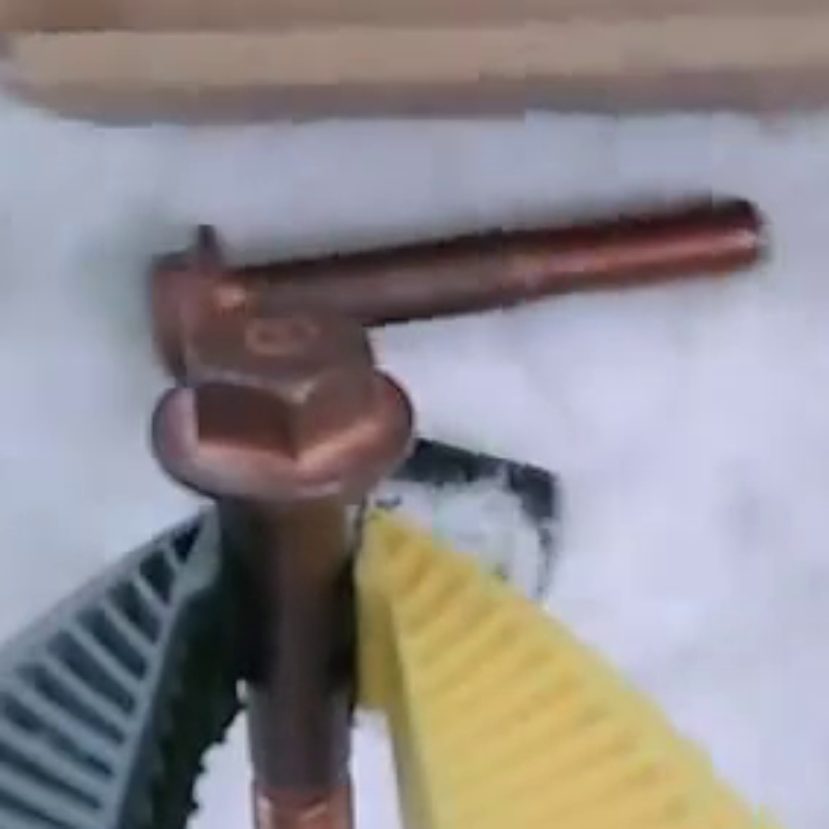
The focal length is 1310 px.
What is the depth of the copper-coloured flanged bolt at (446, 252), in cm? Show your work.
Physical size ≈ 7.6 cm
Edge pixels: (152, 304), (742, 201)
Size in the image = sqrt((742 - 152)^2 + (304 - 201)^2) = 599 px
Depth = focal length * physical size / size in the image = 1310 * 7.6 / 599 = 16.6 cm
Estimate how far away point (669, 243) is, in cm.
16.6
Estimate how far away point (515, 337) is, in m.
0.174
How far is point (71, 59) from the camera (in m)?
0.135
